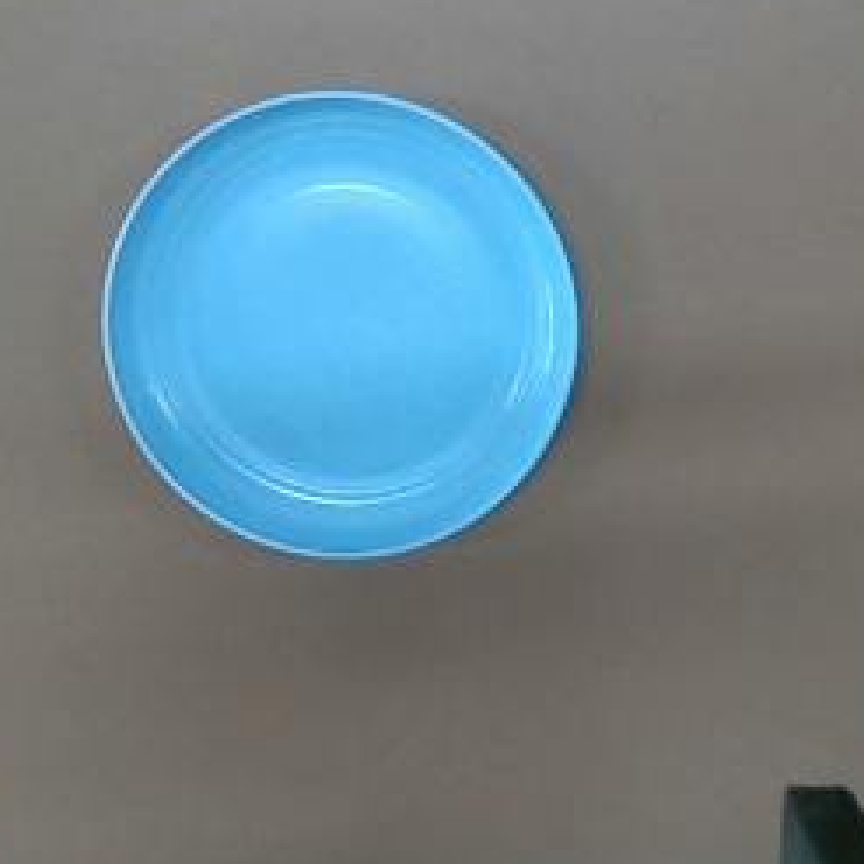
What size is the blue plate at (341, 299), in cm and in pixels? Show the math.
Physical size ≈ 19.6 cm
Edge pixels: (106, 325), (575, 325)
Apparent size = 575 - 106 = 469 px
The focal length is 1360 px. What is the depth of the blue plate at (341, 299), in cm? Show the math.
Distance = focal length * physical size / apparent size = 1360 * 19.6 / 469 = 56.8 cm
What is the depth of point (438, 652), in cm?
61.1
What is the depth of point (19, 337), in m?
0.591
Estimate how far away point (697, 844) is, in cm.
62.3
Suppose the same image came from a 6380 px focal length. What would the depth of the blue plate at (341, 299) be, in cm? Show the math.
Distance = focal length * physical size / apparent size = 6380 * 19.6 / 469 = 266.6 cm
